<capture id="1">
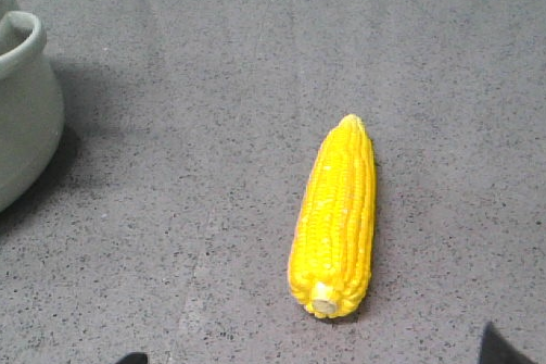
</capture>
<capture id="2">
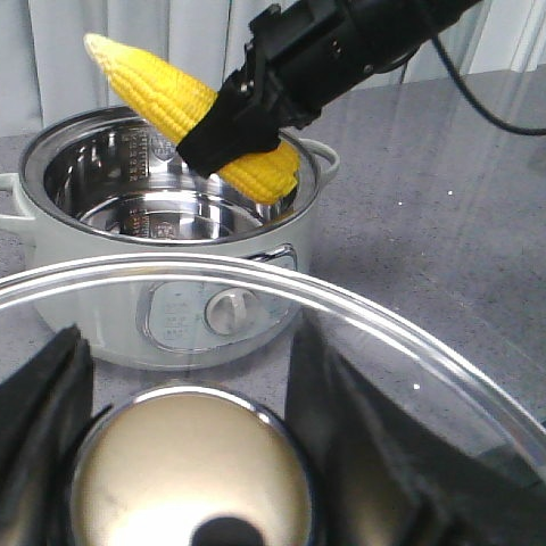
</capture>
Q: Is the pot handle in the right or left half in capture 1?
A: left
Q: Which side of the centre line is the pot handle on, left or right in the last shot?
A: left
